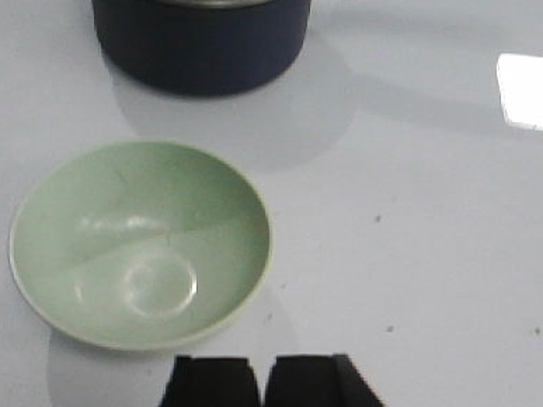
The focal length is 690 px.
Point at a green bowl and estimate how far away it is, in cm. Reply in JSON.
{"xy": [139, 244], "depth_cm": 42.4}
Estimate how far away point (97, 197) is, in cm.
41.8
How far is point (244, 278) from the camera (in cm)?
38.2
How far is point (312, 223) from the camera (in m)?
0.443
